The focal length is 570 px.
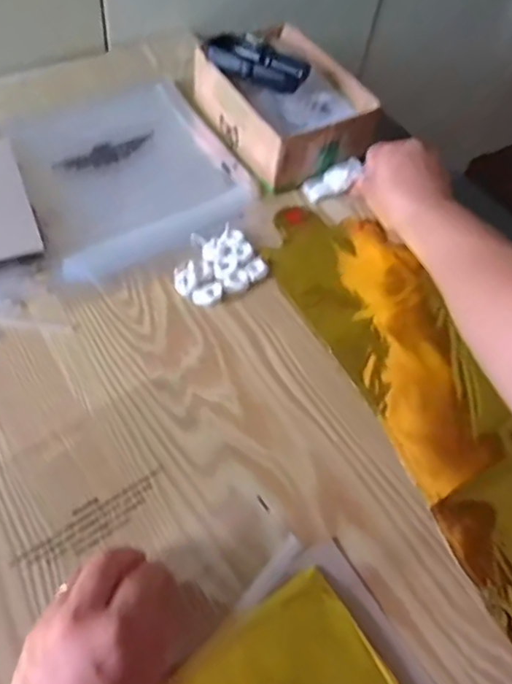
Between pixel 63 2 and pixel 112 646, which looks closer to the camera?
pixel 112 646

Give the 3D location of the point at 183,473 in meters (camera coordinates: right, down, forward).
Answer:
(-0.053, 0.094, 0.410)

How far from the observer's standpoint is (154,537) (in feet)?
1.25

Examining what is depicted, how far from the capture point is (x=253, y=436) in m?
0.43

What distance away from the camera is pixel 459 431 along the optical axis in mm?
459

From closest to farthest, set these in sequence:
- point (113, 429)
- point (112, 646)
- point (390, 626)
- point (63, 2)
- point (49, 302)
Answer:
point (112, 646) < point (390, 626) < point (113, 429) < point (49, 302) < point (63, 2)

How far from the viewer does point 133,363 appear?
1.495 ft

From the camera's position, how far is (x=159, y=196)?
1.843 feet

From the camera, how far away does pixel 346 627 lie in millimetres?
361

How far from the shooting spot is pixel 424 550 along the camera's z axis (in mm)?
400

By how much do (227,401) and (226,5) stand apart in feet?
3.28

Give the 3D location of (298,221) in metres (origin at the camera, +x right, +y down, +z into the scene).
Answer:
(0.042, -0.121, 0.564)

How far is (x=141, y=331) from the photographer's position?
0.47 metres

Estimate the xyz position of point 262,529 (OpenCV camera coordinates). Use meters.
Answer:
(0.004, 0.127, 0.393)

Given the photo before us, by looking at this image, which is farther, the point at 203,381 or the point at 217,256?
the point at 217,256

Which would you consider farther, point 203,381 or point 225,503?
point 203,381

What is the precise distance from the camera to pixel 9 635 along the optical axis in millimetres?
344

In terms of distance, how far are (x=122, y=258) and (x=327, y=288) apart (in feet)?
0.63

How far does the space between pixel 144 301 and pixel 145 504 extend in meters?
0.18

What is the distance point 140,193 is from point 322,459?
0.32m

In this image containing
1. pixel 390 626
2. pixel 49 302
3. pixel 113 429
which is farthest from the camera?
pixel 49 302

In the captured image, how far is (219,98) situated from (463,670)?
0.54 metres

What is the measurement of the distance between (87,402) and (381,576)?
24.2cm
